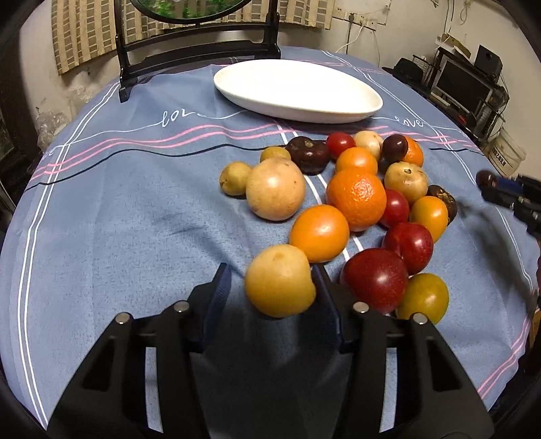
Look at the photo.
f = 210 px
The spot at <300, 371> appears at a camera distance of 9cm.
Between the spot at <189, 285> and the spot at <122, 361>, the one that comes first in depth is the spot at <122, 361>.
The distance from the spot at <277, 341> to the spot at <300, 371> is 2cm.
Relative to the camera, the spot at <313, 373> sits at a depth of 9cm.
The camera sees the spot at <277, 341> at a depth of 10cm.
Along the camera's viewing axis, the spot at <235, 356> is 9cm out.
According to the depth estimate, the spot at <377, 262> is 10cm from the camera.
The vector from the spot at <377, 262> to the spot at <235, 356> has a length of 9cm.
